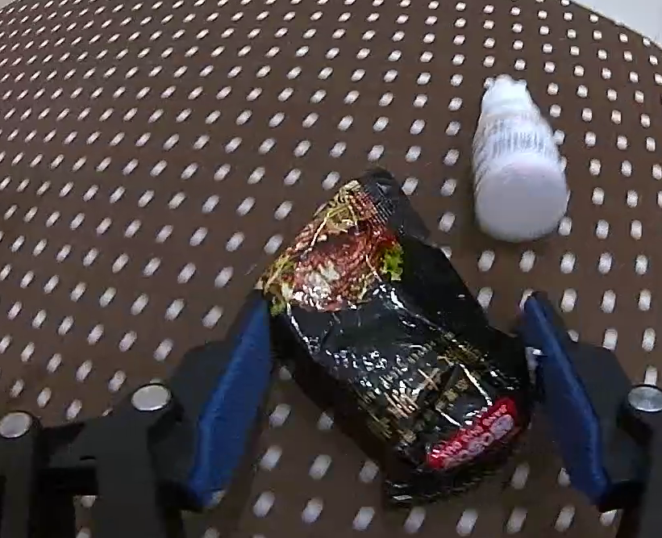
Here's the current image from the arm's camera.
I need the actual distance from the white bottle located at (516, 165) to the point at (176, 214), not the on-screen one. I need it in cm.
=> I'd say 10.1 cm.
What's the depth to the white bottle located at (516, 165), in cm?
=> Close to 11.6 cm.
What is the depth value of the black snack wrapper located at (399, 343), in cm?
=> Close to 10.6 cm.
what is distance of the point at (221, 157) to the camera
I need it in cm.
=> It's about 15.9 cm away.
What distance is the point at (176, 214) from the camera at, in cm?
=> About 15.0 cm.
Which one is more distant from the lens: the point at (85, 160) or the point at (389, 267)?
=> Looks like the point at (85, 160).
